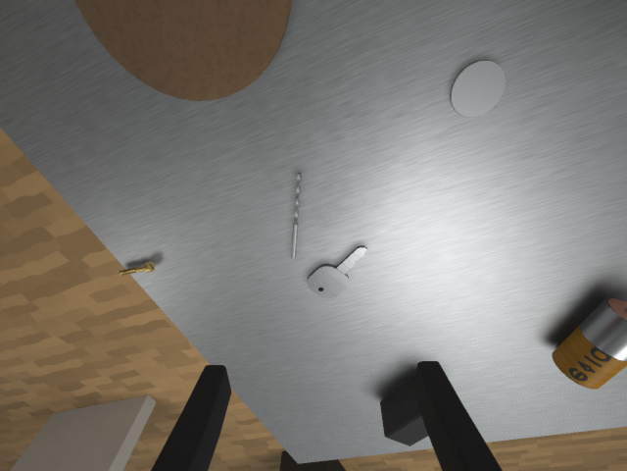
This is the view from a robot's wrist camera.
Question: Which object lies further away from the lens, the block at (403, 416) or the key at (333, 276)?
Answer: block

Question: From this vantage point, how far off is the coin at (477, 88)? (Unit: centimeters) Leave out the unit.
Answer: 14.7

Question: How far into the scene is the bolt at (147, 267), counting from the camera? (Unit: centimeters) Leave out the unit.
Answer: 21.2

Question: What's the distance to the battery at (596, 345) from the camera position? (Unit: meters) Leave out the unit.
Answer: 0.207

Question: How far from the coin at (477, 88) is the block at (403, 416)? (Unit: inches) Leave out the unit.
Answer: 10.2

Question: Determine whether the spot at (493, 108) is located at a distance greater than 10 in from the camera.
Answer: nope

